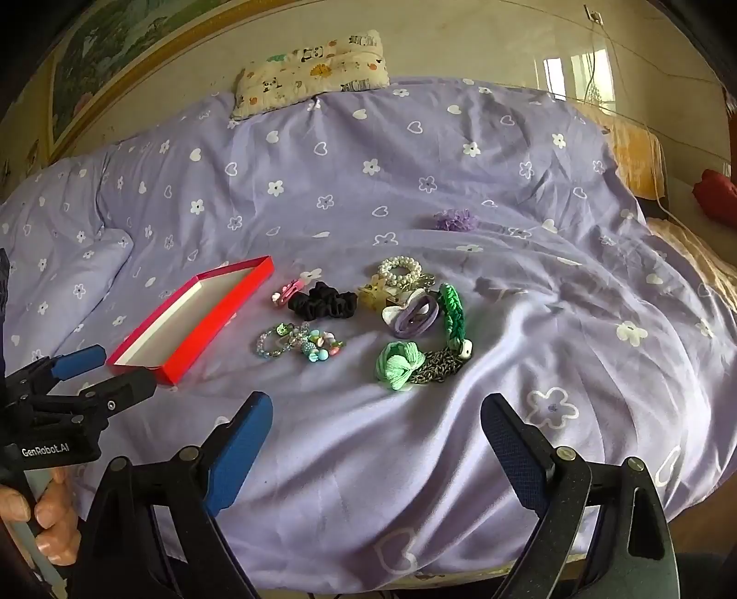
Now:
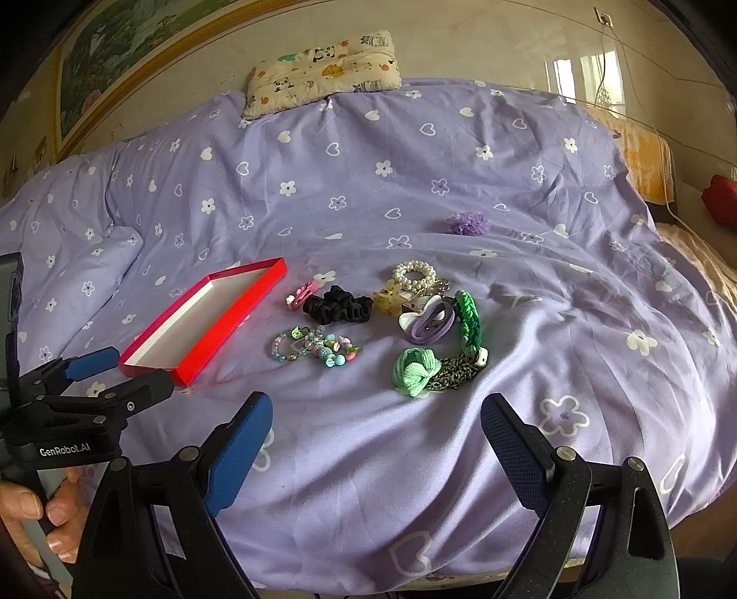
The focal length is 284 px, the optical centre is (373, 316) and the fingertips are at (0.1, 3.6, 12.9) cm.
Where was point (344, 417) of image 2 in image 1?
[326, 412]
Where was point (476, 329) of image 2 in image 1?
[459, 321]
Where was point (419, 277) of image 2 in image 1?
[405, 272]
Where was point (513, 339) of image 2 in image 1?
[499, 331]
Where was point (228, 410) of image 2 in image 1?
[214, 407]
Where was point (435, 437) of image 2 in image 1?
[418, 430]
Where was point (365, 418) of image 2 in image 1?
[347, 412]
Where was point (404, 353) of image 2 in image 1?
[387, 347]
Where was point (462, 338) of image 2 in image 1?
[446, 331]
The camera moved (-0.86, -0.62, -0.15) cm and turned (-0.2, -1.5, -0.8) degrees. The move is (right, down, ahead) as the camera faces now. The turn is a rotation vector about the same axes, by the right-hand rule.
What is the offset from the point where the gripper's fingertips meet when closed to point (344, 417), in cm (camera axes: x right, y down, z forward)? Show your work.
In image 1: (326, 412)
Lens distortion: too large to triangulate
Depth by eye ≈ 19.0 cm
Right of the camera ≈ -2.1 cm
Down from the camera ≈ 7.1 cm
From the fingertips = (right, down, depth) − fingertips = (-2.1, 7.1, 19.0) − (0.1, 3.6, 12.9) = (-2.2, 3.5, 6.1) cm
Between the fingers? no
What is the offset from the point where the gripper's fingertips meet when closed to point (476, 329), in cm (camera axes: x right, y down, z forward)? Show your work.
In image 1: (459, 321)
Lens distortion: small
Without the rotation = (459, 321) rotated by (0.2, 1.5, 0.8) degrees = (467, 321)
Shift in x = 467 − 476 = -9 px, too small to triangulate
Depth by eye ≈ 22.5 cm
Right of the camera ≈ 8.5 cm
Down from the camera ≈ 1.1 cm
From the fingertips = (right, down, depth) − fingertips = (8.5, 1.1, 22.5) − (0.1, 3.6, 12.9) = (8.4, -2.5, 9.6) cm
Between the fingers? no
